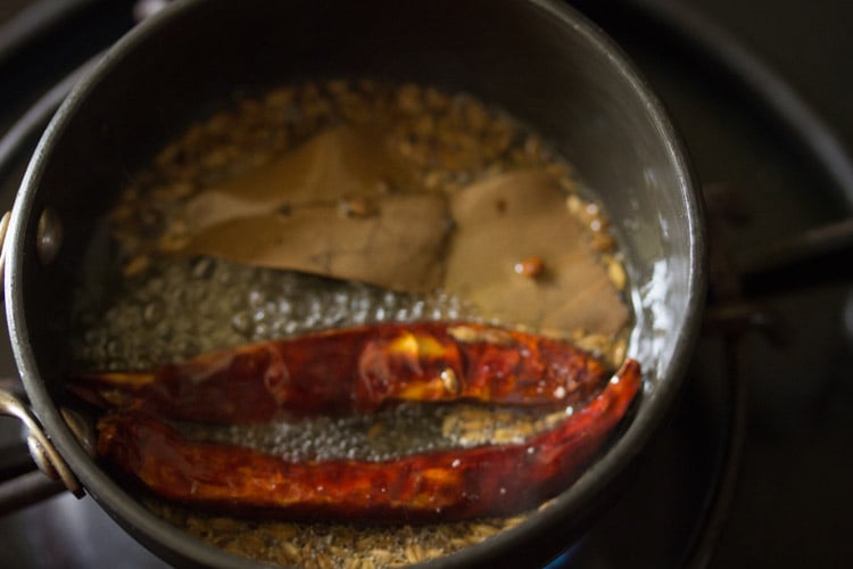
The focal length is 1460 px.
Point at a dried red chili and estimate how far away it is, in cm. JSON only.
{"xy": [362, 478], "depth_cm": 22.2}
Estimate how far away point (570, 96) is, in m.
0.247
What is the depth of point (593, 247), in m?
0.251
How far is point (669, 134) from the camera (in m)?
0.216
